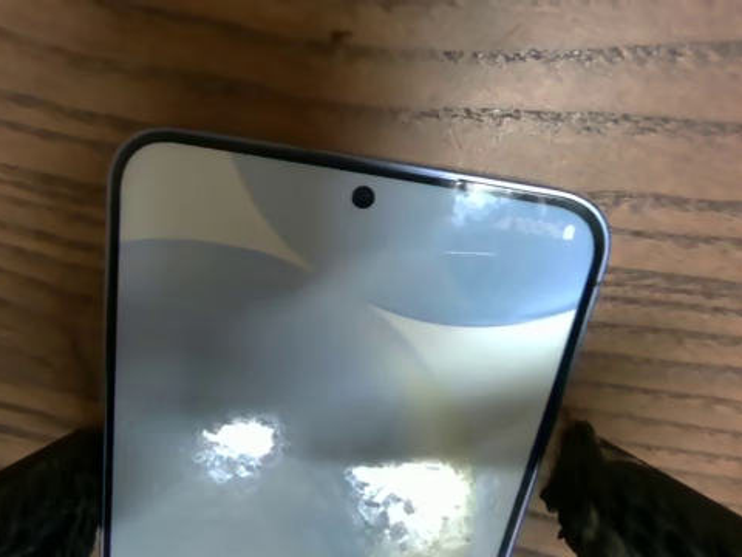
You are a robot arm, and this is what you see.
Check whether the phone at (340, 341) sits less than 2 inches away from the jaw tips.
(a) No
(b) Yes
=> b
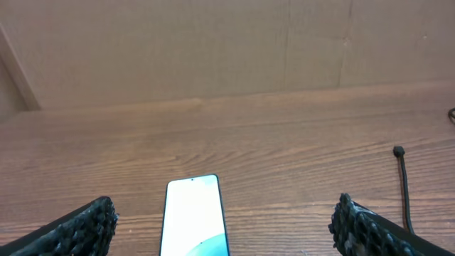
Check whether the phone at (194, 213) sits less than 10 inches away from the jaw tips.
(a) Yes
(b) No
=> a
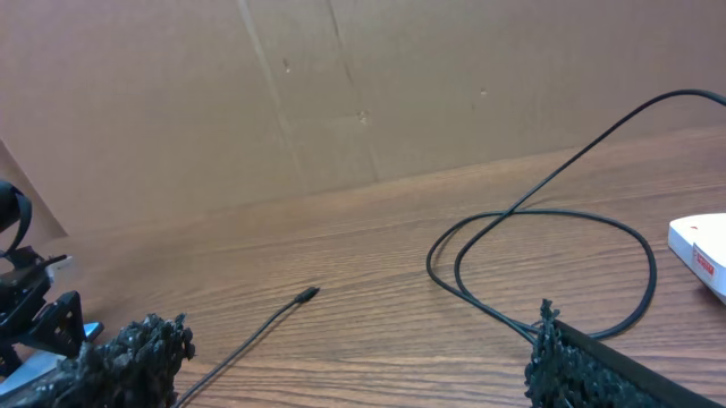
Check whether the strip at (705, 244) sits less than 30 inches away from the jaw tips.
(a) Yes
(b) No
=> a
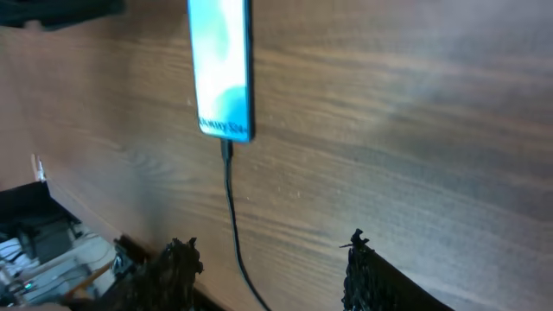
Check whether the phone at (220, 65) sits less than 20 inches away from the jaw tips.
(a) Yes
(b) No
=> a
